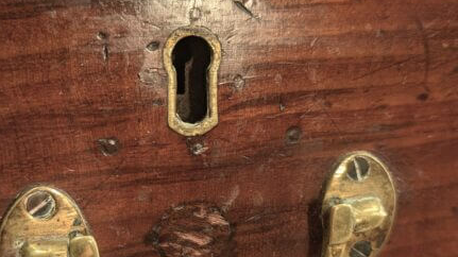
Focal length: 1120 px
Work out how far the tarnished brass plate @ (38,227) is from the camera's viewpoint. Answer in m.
0.309 meters

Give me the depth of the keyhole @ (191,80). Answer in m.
0.320 meters

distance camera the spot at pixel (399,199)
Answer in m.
0.342 meters

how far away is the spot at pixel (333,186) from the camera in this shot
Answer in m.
0.329 meters

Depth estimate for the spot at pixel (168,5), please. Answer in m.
0.307 meters

